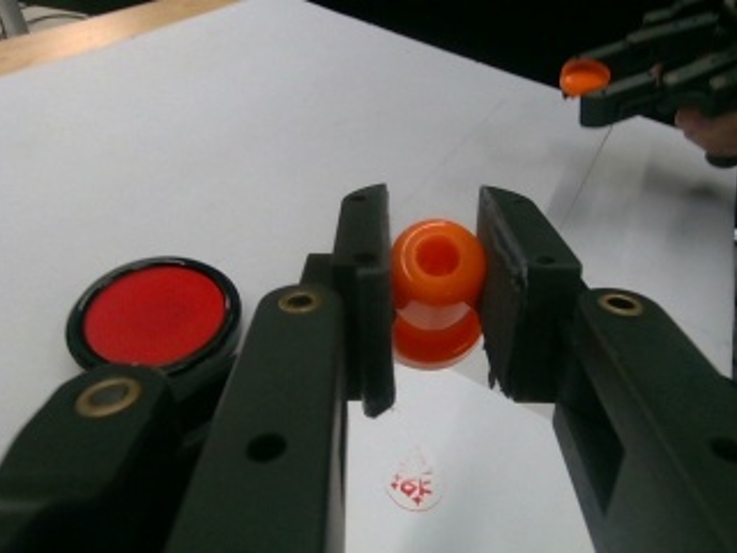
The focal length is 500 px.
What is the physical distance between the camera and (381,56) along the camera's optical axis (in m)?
0.466

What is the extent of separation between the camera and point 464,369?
228 mm

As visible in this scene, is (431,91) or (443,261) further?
(431,91)

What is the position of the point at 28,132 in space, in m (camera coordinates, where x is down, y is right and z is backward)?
(-0.089, -0.210, -0.321)

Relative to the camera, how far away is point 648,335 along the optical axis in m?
0.062

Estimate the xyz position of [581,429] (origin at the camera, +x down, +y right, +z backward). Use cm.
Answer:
(2.2, 3.1, -7.1)

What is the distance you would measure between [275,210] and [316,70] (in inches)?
7.68

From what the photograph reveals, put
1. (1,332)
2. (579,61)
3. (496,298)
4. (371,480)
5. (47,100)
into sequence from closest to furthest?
(496,298) < (371,480) < (1,332) < (579,61) < (47,100)

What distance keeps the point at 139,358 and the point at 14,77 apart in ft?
0.934

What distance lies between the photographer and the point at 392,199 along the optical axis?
314mm

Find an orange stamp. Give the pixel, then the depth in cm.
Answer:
(436, 289), 9.1 cm

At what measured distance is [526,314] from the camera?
7.6 centimetres

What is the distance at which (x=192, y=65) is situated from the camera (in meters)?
0.409

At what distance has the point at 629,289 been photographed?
279mm

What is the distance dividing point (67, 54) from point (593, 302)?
1.650ft

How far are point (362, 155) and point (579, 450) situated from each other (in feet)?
0.977

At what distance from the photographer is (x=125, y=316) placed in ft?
0.709

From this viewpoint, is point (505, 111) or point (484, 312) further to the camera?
point (505, 111)
